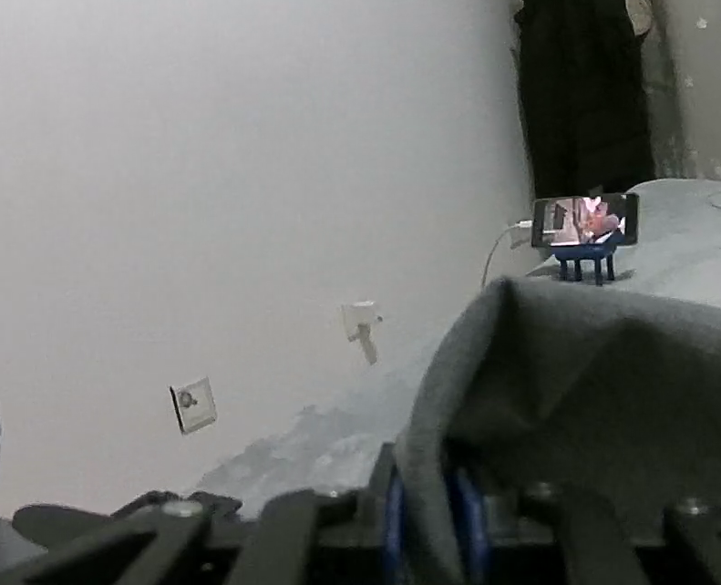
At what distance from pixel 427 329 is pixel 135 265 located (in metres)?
0.937

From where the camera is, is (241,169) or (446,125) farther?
(446,125)

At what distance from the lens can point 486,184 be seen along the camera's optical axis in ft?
7.179

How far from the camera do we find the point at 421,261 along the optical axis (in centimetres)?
190.0

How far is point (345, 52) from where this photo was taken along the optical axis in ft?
5.500

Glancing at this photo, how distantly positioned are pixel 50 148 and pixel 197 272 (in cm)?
38.6

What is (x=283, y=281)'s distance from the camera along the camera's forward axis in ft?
4.908

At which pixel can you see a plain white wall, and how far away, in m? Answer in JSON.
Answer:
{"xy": [56, 39], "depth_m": 1.074}

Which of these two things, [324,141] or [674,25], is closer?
[324,141]

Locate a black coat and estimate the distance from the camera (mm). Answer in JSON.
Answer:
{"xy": [581, 76], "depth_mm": 2106}

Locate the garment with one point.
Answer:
(631, 404)

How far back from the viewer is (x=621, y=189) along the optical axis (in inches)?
84.62

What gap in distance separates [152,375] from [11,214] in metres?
0.398

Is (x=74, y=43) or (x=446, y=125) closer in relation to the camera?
(x=74, y=43)

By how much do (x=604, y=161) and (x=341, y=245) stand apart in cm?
104.3

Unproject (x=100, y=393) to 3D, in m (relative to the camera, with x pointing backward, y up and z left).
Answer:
(-1.135, -0.175, 0.463)

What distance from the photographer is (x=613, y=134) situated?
2119 millimetres

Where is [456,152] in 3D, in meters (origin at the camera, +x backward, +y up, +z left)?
(-2.066, 0.435, -0.293)

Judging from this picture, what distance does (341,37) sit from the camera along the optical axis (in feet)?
5.483

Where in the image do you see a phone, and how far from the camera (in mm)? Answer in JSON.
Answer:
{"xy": [590, 221], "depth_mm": 930}

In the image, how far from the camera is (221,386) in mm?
1345
